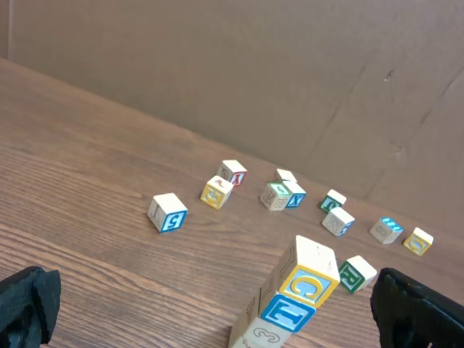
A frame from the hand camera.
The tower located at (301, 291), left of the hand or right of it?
Going by the photo, right.
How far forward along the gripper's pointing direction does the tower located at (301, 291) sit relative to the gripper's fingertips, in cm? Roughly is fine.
Around 8 cm forward.
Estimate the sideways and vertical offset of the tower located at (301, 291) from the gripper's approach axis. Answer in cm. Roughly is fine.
Move 6 cm right and 9 cm down.
